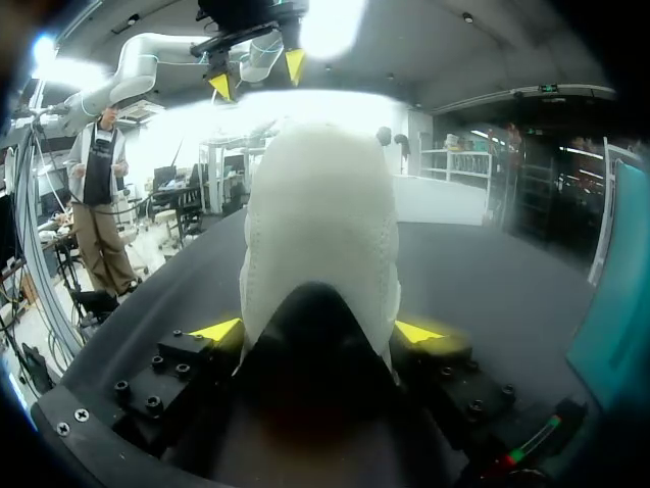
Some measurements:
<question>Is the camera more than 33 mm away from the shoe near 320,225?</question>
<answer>Yep</answer>
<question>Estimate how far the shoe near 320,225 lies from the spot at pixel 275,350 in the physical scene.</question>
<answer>Roughly 46 mm</answer>
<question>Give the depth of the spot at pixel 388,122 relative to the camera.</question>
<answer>Roughly 4338 mm</answer>
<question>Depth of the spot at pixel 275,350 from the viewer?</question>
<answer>Roughly 66 mm</answer>
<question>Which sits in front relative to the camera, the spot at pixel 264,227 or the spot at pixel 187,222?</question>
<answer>The spot at pixel 264,227</answer>
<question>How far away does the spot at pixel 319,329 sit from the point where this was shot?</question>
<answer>Roughly 67 mm</answer>
